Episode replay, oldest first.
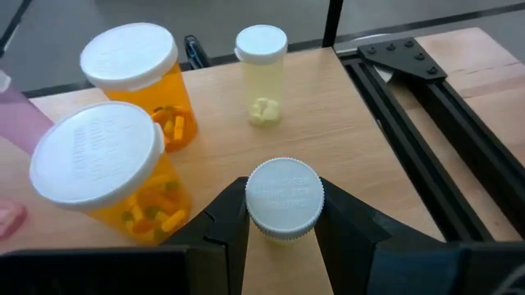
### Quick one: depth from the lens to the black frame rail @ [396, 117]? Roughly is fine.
That's 0.22 m.

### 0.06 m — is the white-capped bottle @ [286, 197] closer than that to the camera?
Nope.

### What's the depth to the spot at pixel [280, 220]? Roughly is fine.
0.08 m from the camera.

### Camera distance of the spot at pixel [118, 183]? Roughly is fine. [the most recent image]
Roughly 0.08 m from the viewpoint.

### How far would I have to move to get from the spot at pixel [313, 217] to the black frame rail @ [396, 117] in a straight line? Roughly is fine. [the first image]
Looks like 0.18 m.

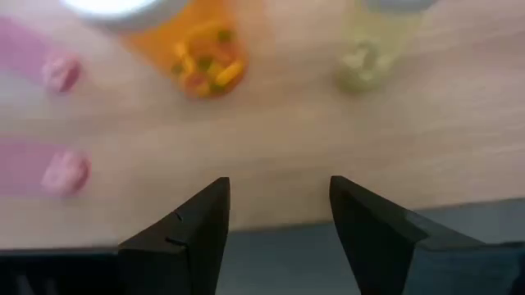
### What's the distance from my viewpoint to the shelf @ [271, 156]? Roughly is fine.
Roughly 0.12 m from the viewpoint.

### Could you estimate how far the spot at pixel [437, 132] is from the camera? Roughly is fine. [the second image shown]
0.11 m or so.

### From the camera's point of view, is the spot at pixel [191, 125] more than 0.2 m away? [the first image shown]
Nope.

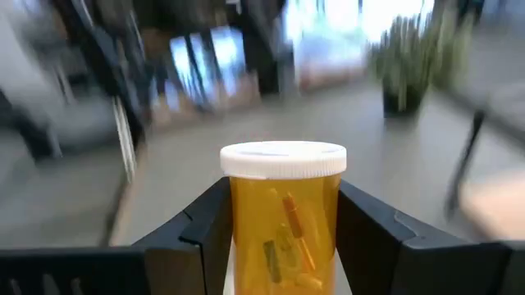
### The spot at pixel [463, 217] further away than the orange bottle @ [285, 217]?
Yep.

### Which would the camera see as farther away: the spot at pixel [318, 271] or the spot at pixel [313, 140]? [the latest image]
That would be the spot at pixel [313, 140].

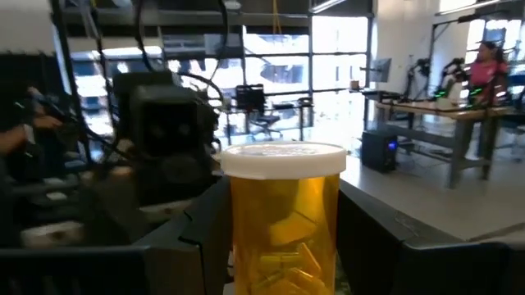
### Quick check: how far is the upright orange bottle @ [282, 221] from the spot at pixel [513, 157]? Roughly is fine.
That's roughly 5.18 m.

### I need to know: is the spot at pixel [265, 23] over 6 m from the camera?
Nope.

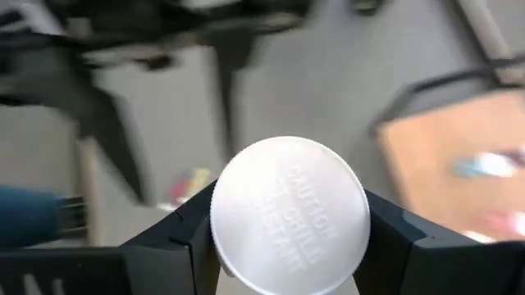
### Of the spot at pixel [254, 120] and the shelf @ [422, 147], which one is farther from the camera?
The more distant is the spot at pixel [254, 120].

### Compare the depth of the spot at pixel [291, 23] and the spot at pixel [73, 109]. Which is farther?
The spot at pixel [291, 23] is further away.

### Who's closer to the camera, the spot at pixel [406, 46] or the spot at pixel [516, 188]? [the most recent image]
It's the spot at pixel [516, 188].

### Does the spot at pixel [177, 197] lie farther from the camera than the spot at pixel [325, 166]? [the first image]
Nope.

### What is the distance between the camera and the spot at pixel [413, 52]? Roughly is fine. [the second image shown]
I'd say 0.11 m.

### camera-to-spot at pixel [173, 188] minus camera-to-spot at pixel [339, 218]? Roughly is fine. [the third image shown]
by 0.42 m

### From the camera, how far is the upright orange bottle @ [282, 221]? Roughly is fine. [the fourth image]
About 0.08 m from the camera.

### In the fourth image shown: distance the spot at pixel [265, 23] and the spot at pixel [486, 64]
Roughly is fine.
The distance is about 3.04 m.

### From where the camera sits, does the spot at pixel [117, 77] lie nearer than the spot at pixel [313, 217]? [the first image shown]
Nope.

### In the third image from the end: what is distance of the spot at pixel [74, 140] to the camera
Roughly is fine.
Looks like 0.72 m.

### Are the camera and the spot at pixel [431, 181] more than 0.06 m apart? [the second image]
Yep.

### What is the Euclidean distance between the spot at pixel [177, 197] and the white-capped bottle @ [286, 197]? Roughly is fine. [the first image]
Looks like 0.07 m.

